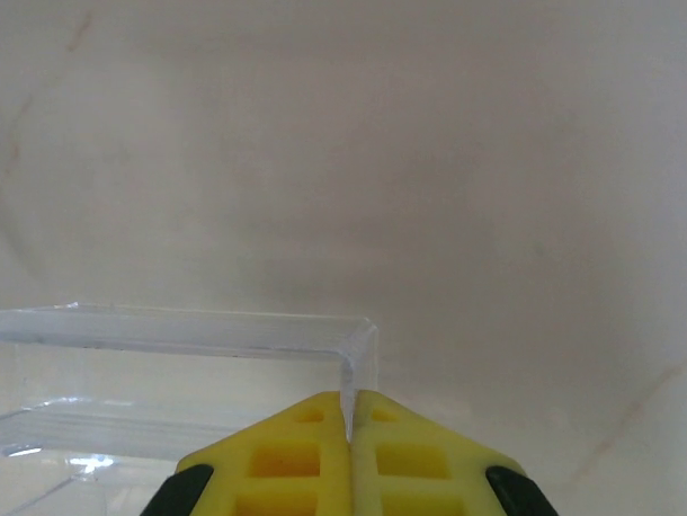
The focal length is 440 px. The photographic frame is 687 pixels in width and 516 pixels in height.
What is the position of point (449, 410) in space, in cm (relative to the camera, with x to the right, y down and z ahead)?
(4.2, 6.1, 17.5)

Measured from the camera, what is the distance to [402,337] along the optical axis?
0.172 metres

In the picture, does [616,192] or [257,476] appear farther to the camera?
[616,192]

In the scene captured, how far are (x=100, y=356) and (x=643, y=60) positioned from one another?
0.234 meters

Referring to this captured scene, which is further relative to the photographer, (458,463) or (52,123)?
(52,123)

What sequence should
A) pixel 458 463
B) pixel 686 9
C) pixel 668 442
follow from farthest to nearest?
pixel 668 442, pixel 686 9, pixel 458 463

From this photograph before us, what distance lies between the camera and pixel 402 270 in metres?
0.166

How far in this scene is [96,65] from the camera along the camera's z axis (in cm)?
17.2

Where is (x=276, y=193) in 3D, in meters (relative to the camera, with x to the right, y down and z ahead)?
(-0.025, -0.025, 0.169)

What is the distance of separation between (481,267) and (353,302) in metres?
0.050

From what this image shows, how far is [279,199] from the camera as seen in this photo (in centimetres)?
16.9

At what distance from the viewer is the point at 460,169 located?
0.509 ft

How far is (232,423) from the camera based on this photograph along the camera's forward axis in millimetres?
186

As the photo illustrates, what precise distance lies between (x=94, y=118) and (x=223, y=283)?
8.4cm

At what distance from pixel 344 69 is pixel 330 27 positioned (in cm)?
1.5

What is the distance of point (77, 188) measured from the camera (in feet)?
0.605

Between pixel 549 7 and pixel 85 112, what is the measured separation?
0.573ft

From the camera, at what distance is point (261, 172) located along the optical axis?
0.552ft

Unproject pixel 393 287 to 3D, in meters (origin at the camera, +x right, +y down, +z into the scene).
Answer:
(0.019, 0.011, 0.168)

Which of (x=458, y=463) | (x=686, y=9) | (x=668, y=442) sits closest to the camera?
(x=458, y=463)

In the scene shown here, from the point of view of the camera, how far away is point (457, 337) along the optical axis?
16.8cm

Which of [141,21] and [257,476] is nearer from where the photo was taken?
[257,476]

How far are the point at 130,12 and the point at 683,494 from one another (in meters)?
0.275
